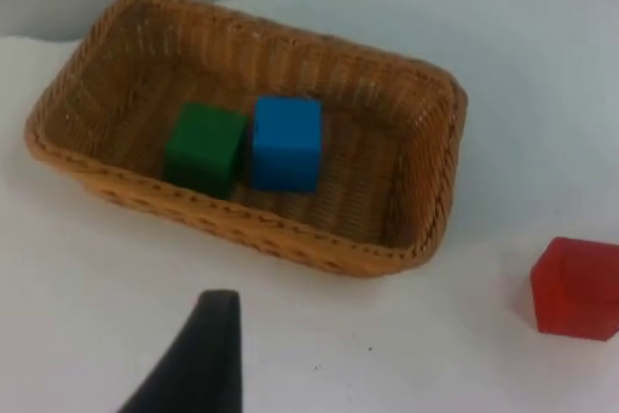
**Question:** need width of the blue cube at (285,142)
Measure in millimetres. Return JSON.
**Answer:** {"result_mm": 51}

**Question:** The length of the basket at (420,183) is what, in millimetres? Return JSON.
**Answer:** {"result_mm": 294}

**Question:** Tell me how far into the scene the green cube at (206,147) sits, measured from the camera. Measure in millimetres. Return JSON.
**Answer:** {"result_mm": 518}

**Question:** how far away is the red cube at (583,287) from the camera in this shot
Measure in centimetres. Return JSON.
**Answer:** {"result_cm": 48.7}

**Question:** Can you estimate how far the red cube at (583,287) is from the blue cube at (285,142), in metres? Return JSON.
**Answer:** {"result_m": 0.217}

